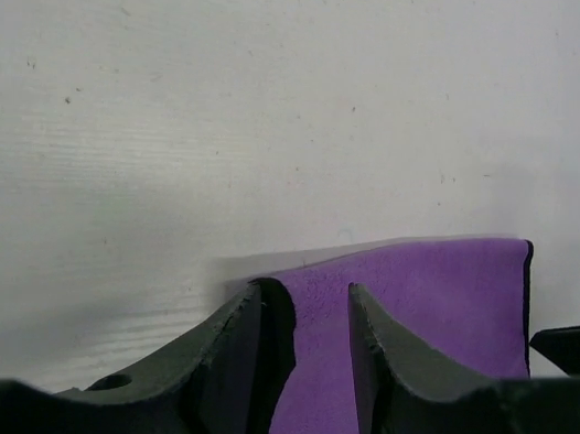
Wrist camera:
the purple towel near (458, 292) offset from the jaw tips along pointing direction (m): 0.102
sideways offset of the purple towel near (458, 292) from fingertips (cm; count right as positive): 11.1
